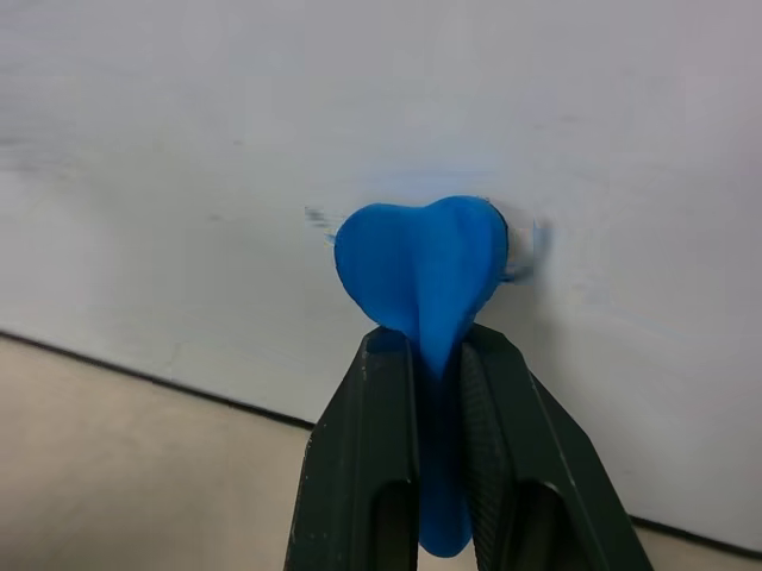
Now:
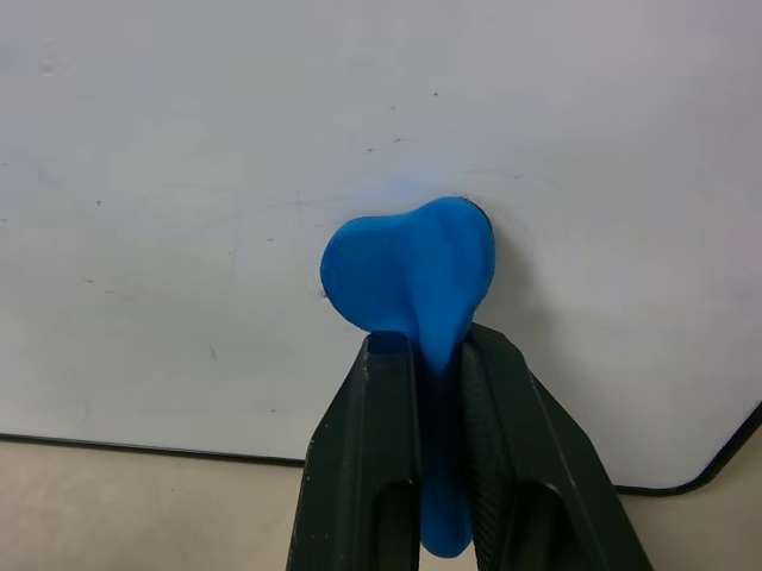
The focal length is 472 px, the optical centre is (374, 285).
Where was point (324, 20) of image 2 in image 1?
out of view
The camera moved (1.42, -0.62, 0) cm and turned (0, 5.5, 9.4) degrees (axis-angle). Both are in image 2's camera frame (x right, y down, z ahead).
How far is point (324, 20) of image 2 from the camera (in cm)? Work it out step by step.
Match in image 1: out of view, so can't triangulate
Depth ≈ 7.5 cm
